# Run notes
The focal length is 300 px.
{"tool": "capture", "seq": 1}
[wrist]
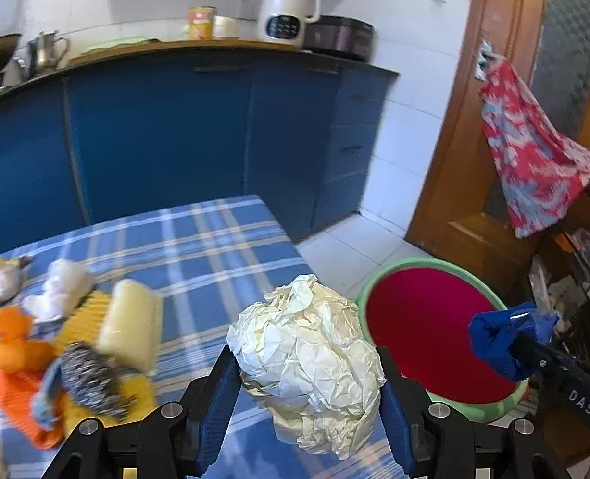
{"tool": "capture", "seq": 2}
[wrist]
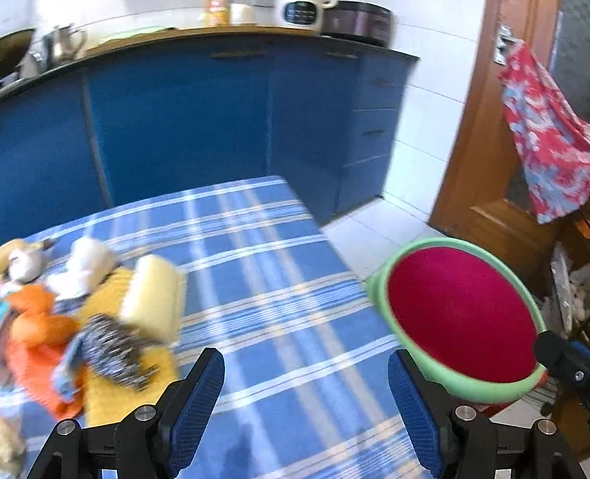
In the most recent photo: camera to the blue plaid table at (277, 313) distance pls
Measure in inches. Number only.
10.2
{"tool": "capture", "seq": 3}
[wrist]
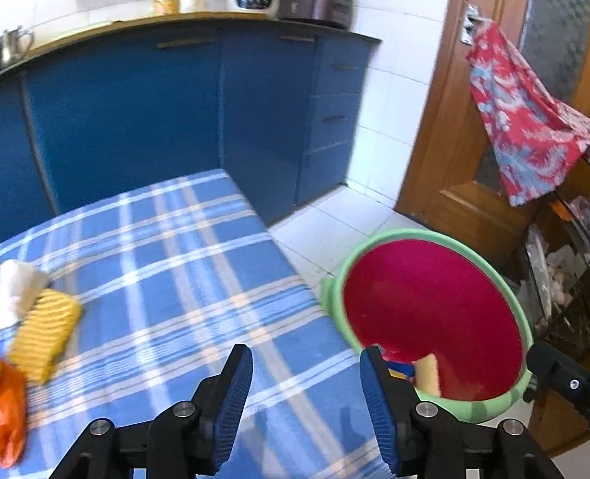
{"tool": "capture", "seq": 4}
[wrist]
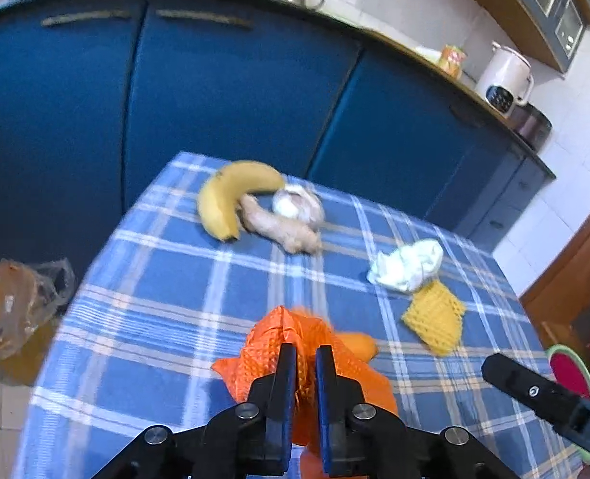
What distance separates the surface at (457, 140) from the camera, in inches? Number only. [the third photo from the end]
42.8
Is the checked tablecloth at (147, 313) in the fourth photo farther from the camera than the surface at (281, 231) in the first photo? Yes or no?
no
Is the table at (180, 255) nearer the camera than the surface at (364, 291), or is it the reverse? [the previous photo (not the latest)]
table at (180, 255)
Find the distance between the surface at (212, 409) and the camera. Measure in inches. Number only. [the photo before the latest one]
2.8
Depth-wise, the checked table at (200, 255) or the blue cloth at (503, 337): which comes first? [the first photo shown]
blue cloth
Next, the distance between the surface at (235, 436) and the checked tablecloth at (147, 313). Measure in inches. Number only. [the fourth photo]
6.0
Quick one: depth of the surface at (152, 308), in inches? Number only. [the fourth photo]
7.3
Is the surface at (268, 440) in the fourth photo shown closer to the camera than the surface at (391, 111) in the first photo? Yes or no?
yes
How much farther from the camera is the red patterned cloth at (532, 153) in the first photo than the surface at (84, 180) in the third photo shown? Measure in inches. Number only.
7.5
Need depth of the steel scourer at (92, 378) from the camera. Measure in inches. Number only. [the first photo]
5.9
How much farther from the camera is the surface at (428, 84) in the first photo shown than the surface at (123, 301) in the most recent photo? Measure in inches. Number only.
34.9
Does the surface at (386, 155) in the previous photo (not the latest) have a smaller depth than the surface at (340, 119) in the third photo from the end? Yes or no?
no
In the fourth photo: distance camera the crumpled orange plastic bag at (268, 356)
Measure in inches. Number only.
4.5
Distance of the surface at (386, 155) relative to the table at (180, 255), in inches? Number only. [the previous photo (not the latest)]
48.8
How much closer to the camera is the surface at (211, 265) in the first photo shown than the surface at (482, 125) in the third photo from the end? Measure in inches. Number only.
25.6
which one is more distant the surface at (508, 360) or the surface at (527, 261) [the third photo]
surface at (527, 261)
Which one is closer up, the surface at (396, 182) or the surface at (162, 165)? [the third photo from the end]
surface at (162, 165)
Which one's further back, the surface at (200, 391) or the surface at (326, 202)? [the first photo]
surface at (326, 202)
